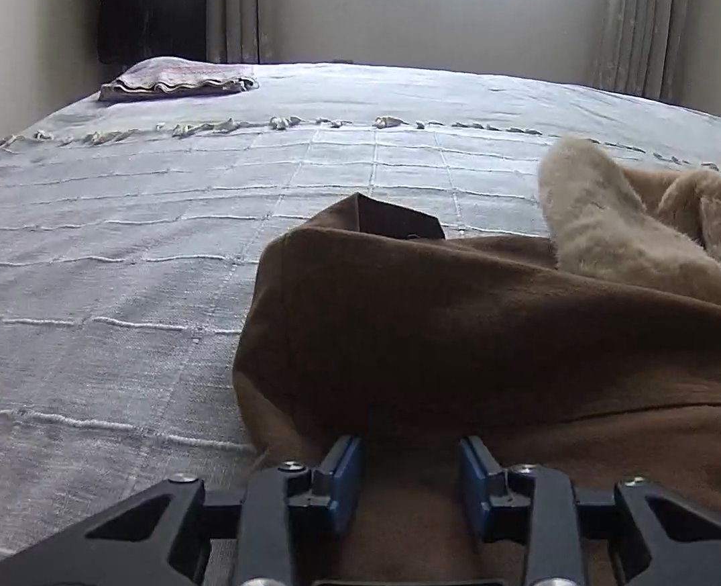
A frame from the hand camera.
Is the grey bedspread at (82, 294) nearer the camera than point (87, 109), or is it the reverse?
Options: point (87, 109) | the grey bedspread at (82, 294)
the grey bedspread at (82, 294)
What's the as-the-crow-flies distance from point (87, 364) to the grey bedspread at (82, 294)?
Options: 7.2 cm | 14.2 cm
7.2 cm
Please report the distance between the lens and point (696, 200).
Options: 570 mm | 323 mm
323 mm
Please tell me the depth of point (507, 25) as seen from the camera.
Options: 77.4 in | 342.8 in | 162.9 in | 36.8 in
77.4 in
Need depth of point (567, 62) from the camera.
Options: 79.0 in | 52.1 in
79.0 in
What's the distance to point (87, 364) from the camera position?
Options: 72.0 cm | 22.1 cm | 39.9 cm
22.1 cm
